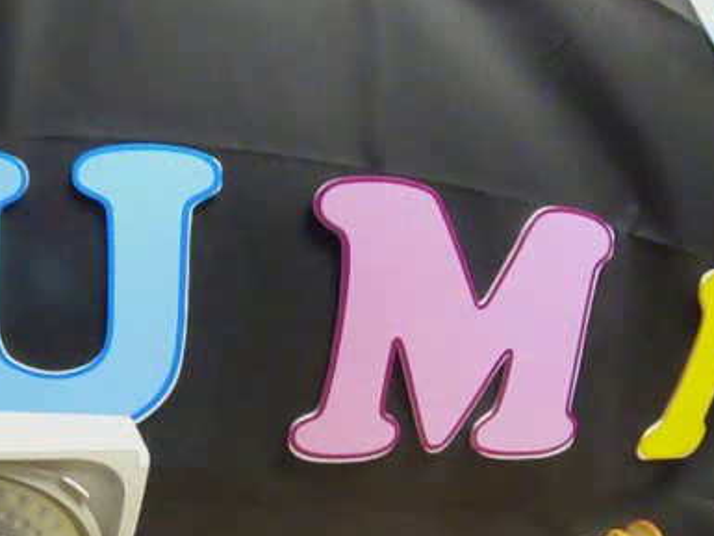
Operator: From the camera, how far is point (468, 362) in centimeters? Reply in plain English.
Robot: It's roughly 60.5 cm from the lens.
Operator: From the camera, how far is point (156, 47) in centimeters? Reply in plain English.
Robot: It's roughly 52.2 cm from the lens.
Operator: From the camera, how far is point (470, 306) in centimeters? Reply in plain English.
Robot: It's roughly 59.9 cm from the lens.
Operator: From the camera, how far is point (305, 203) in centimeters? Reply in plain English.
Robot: It's roughly 55.2 cm from the lens.
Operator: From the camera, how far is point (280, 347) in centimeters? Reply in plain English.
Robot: It's roughly 55.3 cm from the lens.
